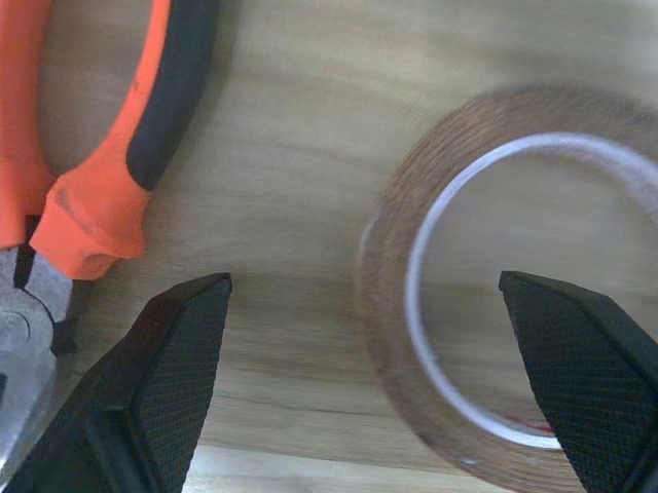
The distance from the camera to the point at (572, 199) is 11.2 cm.
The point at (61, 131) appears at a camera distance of 9.7 cm.
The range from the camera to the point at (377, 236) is 10.5 cm.
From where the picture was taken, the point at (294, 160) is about 10.6 cm away.
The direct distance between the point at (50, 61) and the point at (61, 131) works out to 1.7 cm.
